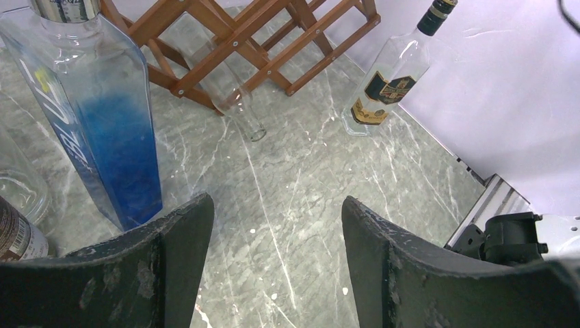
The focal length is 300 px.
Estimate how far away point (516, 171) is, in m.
0.642
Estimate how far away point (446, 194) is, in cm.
59.4
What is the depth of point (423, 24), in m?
0.427
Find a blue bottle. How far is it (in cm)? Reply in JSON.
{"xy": [81, 63], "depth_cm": 17.6}
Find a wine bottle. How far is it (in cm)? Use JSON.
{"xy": [399, 66], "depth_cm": 46.0}
